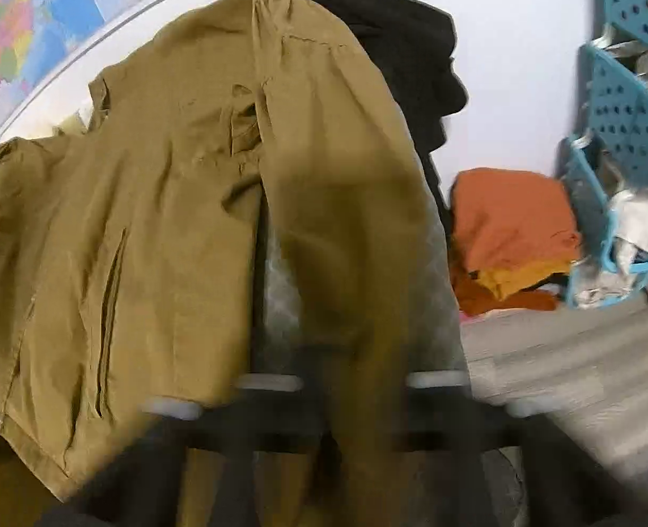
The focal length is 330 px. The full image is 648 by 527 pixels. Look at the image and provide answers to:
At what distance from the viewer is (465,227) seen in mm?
563

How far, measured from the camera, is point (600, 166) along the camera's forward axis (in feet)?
1.389

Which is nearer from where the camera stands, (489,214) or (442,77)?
(442,77)

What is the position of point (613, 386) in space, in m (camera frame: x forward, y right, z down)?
(0.529, 0.700, 0.325)

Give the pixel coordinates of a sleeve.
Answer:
(349, 190)

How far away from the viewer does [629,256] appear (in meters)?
0.403

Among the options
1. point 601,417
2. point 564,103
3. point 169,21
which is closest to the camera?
point 169,21

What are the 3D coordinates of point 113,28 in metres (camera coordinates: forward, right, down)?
(0.327, -0.335, -0.345)

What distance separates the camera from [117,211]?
0.771 ft

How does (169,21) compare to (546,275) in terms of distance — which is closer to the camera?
(169,21)

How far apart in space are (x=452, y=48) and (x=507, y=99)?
209 mm

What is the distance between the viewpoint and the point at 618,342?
0.567 metres

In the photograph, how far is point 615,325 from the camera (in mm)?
586

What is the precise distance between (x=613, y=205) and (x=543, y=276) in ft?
0.652

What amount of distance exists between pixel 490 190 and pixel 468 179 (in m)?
0.048

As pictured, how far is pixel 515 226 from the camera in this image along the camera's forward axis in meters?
0.541

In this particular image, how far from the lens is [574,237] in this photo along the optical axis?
499 millimetres

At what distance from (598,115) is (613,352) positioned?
0.580 meters
